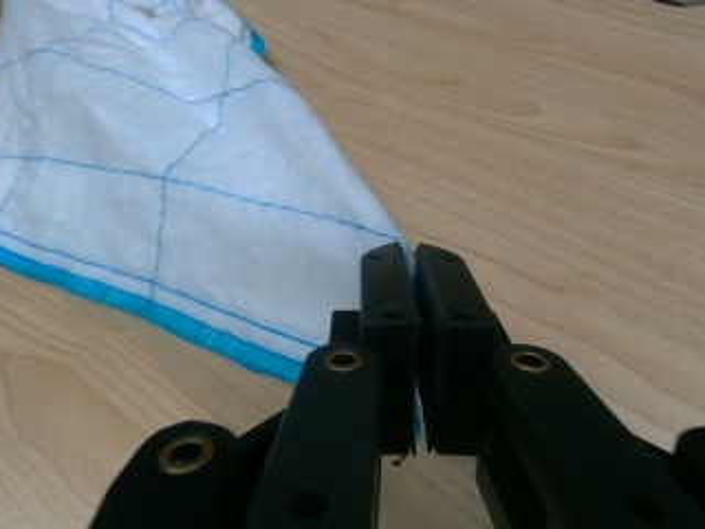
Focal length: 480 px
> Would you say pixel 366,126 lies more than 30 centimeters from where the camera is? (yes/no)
no
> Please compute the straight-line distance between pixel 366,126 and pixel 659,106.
roughly 14.3 centimeters
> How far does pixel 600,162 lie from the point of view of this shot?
roughly 20.8 centimeters
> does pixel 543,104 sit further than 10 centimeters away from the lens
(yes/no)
yes
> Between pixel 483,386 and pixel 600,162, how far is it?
roughly 17.2 centimeters
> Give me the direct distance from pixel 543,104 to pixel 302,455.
roughly 22.8 centimeters
